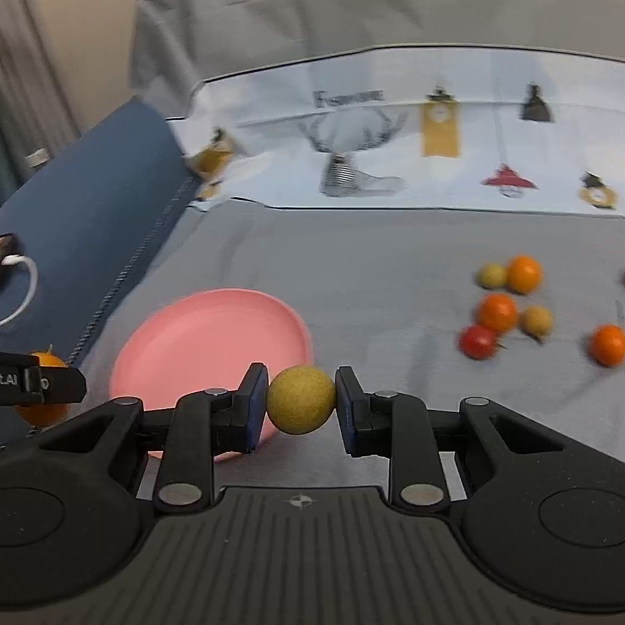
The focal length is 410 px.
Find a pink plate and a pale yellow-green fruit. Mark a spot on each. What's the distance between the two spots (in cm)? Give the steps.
Pink plate: pixel (203, 341), depth ≈ 40.3 cm
Pale yellow-green fruit: pixel (301, 395), depth ≈ 11.9 cm
Gap across the image ≈ 10.4 cm
Depth gap = 40.3 − 11.9 = 28.4 cm
Total distance = √(gap across the image² + depth gap²) = √(10.4² + 28.4²) = 30.2 cm
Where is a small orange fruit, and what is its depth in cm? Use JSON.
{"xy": [497, 310], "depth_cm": 34.1}
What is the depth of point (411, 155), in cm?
58.6
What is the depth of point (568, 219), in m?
0.44
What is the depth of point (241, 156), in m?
0.67
